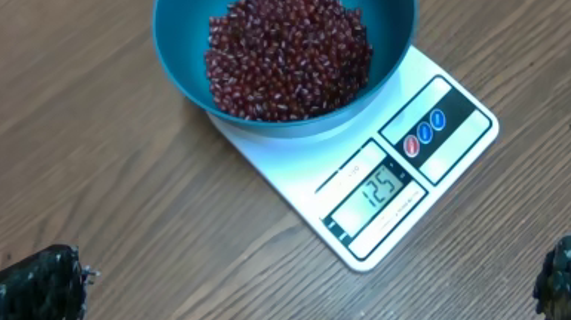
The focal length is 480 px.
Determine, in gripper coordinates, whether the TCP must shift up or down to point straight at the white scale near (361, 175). down
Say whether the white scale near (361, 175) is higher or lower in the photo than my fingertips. higher
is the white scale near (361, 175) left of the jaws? no
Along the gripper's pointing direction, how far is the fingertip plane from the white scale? roughly 20.9 cm
